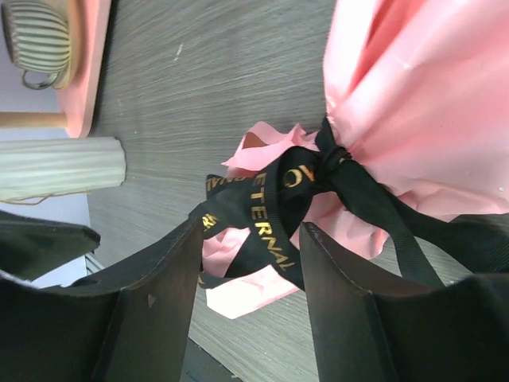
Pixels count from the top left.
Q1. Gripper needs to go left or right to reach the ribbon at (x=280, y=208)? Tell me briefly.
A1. From what I can see, right.

